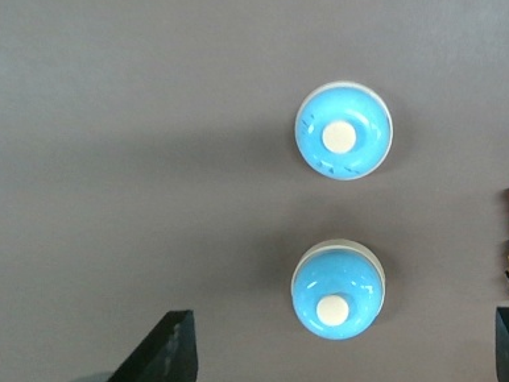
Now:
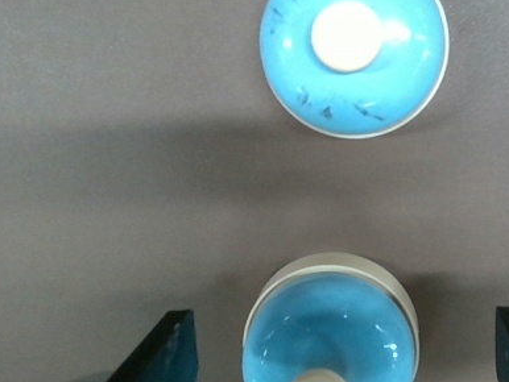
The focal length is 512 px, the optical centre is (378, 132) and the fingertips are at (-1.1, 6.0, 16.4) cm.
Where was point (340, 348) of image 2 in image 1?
[343, 285]
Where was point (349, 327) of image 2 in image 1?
[348, 276]
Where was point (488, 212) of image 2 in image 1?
[418, 214]
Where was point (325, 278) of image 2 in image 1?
[335, 252]
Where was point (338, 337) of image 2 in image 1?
[342, 280]
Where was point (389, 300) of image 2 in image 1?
[368, 264]
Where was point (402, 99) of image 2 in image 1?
[368, 162]
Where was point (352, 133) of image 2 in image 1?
[343, 178]
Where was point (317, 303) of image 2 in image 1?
[331, 264]
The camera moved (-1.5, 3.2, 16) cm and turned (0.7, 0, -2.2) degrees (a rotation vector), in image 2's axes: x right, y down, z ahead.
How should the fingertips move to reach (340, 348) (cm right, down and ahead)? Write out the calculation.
Match in image 1: (343, 285)
Lens distortion: small
With the camera's turn undone = (343, 285) rotated by (-0.7, 0, 2.2) degrees = (337, 290)
Parallax in y = 290 - 348 = -58 px
Pixels from centre = 290 - 132 = 158 px
Depth = (focal length * move down - pixels from centre * move ahead) / parallax = (512 * 3.2 - 158 * 16) / (-58) = (1638.4 - 2528) / (-58) = -889.6 / (-58) = 15.3 cm
Right of the camera = (x - centre x) * depth / focal length = (340 - 378) * 15.3 / 512 = -1.1 cm
Down from the camera = (y - centre y) * depth / focal length = (348 - 132) * 15.3 / 512 = 6.5 cm
From the fingertips = (right, down, depth) - fingertips = (-1.1, 6.5, 15.3) - (-1.1, 6.0, 16.4) = (0.0, 0.5, -1.1) cm
Between the fingers? yes
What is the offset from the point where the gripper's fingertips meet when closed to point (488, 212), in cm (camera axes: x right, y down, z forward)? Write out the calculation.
Match in image 1: (418, 214)
Lens distortion: small
With the camera's turn undone = (418, 214) rotated by (-0.7, 0, 2.2) degrees = (415, 222)
Parallax in x = 415 - 488 = -73 px
Pixels from centre = 415 - 378 = 37 px
Depth = (focal length * move right - pixels from centre * move ahead) / parallax = (512 * (-1.5) - 37 * 16) / (-73) = (-768 - 592) / (-73) = -1360 / (-73) = 18.6 cm
Right of the camera = (x - centre x) * depth / focal length = (488 - 378) * 18.6 / 512 = 4.0 cm
Down from the camera = (y - centre y) * depth / focal length = (212 - 132) * 18.6 / 512 = 2.9 cm
From the fingertips = (right, down, depth) - fingertips = (4.0, 2.9, 18.6) - (-1.1, 6.0, 16.4) = (5.1, -3.1, 2.2) cm
Between the fingers? no
